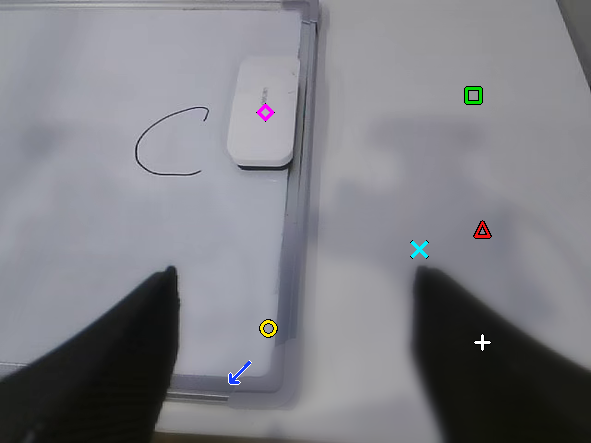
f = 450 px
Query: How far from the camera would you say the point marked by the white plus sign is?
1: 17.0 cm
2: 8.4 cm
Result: 2
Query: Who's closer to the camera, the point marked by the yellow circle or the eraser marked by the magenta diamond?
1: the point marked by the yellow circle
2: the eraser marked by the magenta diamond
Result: 1
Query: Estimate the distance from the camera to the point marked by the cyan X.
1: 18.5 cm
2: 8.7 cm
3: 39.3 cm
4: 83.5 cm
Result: 3
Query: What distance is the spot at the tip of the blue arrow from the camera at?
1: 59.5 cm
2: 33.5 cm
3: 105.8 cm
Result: 2
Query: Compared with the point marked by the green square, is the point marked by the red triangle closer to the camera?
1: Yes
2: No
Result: 1
